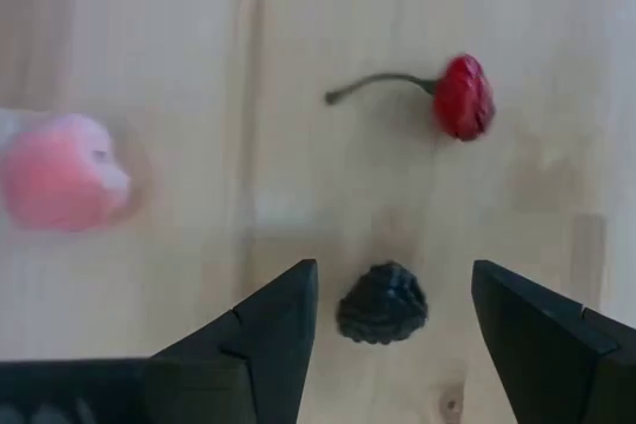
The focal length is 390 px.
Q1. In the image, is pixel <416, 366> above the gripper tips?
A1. No

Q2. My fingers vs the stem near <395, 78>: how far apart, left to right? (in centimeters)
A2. Left 0.2 centimeters

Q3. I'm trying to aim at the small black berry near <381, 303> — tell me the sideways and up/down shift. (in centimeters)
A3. Left 0.7 centimeters; down 0.6 centimeters

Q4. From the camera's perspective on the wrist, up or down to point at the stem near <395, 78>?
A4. Up

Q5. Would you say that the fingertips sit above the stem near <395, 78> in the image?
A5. No

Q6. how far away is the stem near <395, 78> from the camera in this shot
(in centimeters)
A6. 12.2 centimeters

